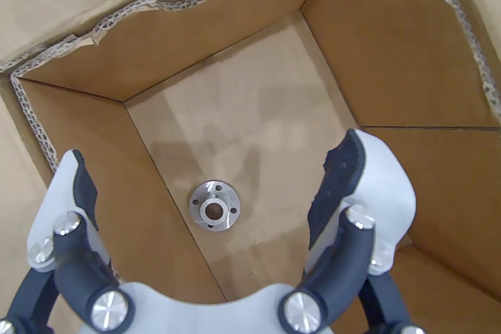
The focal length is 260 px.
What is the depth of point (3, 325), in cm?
6.2
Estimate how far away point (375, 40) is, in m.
0.185
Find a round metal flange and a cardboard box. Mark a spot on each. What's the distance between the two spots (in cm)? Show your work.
Round metal flange: at (214, 200), depth ≈ 27.0 cm
Cardboard box: at (181, 26), depth ≈ 16.9 cm
Gap across the image ≈ 14.2 cm
Depth gap = 27.0 − 16.9 = 10.1 cm
Distance = √(gap across the image² + depth gap²) = √(14.2² + 10.1²) = 17.4 cm
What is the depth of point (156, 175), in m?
0.271
